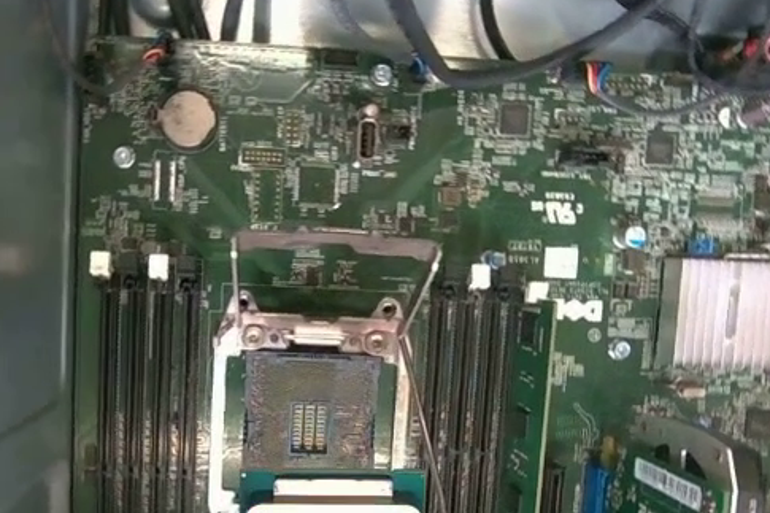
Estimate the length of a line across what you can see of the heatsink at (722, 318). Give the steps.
Physical span ~ 4.3 cm
Edges: (718, 371), (728, 258)
Span in the image = sqrt((728 - 718)**2 + (371 - 258)**2) = 113 px
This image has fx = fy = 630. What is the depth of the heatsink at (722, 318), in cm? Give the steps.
Depth = focal length * physical span / span in the image = 630 * 4.3 / 113 = 24.0 cm
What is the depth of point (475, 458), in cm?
24.7
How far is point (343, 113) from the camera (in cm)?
23.8
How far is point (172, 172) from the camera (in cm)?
23.7
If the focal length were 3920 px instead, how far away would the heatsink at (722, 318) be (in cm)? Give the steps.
Depth = focal length * physical span / span in the image = 3920 * 4.3 / 113 = 149.2 cm
